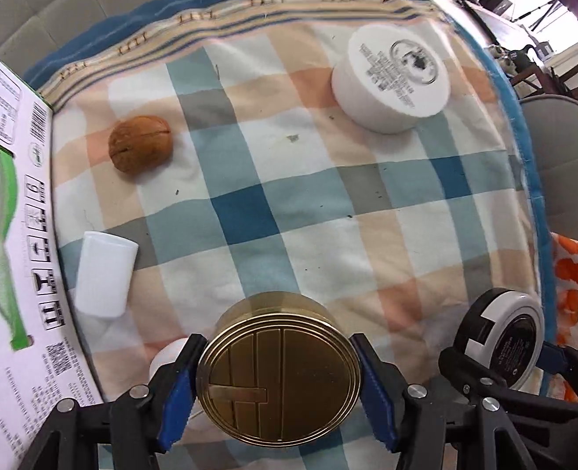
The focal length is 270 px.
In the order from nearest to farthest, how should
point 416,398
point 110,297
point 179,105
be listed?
point 416,398 < point 110,297 < point 179,105

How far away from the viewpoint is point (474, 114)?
151mm

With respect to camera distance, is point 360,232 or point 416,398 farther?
point 360,232

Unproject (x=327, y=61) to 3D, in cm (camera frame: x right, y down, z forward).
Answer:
(2.6, -11.6, 15.1)

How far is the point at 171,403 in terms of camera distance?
2.51 inches

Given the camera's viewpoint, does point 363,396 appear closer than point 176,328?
Yes

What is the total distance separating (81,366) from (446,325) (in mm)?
240

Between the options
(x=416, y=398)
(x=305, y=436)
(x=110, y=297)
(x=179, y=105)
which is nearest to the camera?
(x=416, y=398)

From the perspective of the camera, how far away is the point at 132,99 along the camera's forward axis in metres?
0.140

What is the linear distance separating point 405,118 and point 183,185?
130mm

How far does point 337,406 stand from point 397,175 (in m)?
0.134

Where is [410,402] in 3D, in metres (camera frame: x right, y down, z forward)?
(0.038, 0.049, 0.064)

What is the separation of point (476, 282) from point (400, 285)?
0.069 metres

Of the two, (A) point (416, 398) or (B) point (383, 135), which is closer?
(A) point (416, 398)

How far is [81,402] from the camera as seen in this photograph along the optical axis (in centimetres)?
9.8

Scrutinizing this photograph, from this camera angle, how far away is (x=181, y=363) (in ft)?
0.275

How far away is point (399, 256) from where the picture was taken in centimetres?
15.2

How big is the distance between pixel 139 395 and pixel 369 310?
0.126m

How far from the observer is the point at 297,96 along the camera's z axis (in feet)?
0.499

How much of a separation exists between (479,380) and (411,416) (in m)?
0.069

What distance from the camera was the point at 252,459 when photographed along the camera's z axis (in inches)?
5.10

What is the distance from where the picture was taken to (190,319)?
0.451 ft

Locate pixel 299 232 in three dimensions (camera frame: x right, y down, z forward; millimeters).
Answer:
(6, -1, 147)
